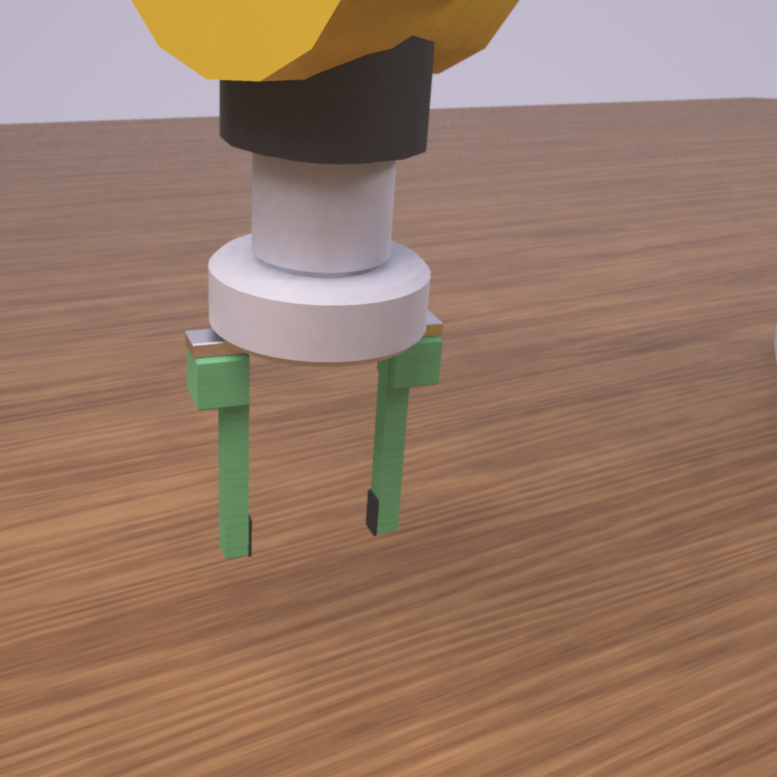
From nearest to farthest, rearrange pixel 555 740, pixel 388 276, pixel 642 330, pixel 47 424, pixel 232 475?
pixel 388 276, pixel 232 475, pixel 555 740, pixel 47 424, pixel 642 330

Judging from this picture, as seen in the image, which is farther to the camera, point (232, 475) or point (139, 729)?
point (139, 729)

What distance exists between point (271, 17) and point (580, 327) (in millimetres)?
836

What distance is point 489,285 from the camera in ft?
4.224

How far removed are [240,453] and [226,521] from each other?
31mm

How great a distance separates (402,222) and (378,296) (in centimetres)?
141.8

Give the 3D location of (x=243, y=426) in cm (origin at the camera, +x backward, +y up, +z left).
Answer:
(-39.6, -1.5, 5.7)

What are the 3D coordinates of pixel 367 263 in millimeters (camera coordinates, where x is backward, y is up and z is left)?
(-365, 45, 7)

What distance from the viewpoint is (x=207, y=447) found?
30.14 inches

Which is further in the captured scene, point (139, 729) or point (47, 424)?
point (47, 424)

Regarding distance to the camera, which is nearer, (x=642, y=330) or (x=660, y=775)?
(x=660, y=775)

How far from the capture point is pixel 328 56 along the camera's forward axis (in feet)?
0.999

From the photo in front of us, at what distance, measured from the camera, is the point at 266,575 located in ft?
1.905

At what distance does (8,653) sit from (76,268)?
959 millimetres

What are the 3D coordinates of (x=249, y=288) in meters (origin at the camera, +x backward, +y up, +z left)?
(-0.354, 0.035, 0.049)

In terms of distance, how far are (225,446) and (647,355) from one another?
26.75 inches

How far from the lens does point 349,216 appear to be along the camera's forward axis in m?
0.353

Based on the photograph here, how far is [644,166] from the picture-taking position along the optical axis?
101.18 inches

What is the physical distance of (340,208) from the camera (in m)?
0.351

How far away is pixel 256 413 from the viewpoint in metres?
0.837

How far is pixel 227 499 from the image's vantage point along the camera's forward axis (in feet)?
1.338

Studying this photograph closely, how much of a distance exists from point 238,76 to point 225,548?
0.196 meters

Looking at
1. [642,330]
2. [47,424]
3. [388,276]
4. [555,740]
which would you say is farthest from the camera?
[642,330]
